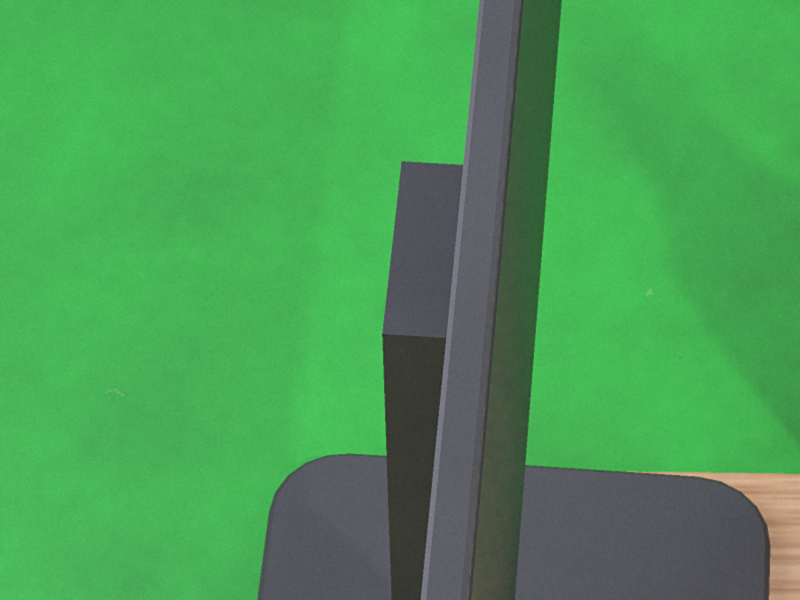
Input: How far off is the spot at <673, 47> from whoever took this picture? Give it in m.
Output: 1.230 metres
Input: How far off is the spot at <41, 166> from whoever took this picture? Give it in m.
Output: 1.201 metres
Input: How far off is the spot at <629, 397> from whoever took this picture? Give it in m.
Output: 1.138 metres
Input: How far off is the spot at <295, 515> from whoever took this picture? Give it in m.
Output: 1.098 metres
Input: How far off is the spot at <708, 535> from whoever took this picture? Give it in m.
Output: 1.091 metres
